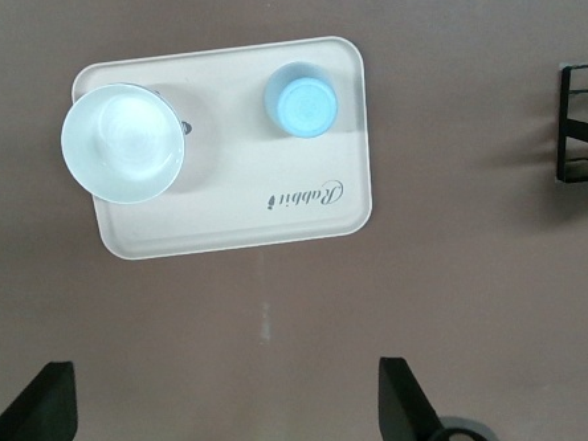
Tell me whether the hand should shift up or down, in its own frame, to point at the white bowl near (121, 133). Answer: Move up.
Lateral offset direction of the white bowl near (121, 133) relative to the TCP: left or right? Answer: Confirmed: left.
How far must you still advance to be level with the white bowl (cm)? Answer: Close to 38 centimeters.
